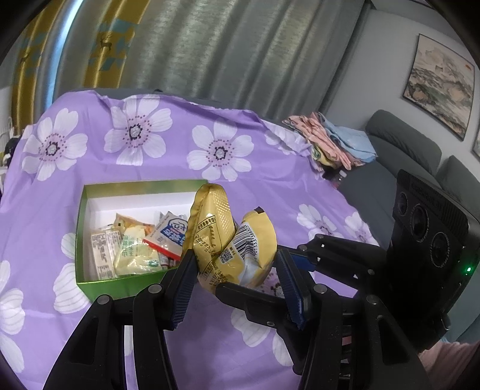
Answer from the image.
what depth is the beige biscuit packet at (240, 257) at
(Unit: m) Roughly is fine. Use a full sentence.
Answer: Seen from the camera, the beige biscuit packet at (240, 257) lies at a depth of 0.11 m.
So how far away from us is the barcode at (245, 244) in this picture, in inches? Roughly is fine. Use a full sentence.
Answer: The barcode at (245, 244) appears at a camera distance of 4 in.
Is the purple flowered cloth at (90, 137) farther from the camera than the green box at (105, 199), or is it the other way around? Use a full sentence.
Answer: Of the purple flowered cloth at (90, 137) and the green box at (105, 199), the one with the larger depth is the purple flowered cloth.
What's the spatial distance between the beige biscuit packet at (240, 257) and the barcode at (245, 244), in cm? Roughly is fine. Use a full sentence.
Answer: The estimated distance from the barcode at (245, 244) to the beige biscuit packet at (240, 257) is 1 cm.
